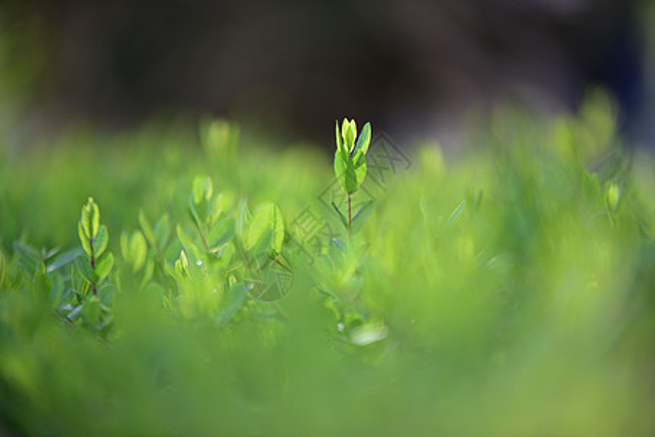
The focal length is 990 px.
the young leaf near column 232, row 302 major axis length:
0.7 in.
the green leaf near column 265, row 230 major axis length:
0.9 in.
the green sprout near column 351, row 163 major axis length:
1.9 in.
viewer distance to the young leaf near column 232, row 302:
15.7 in.
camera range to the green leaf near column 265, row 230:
16.6 in.
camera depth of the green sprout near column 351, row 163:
16.5 in.
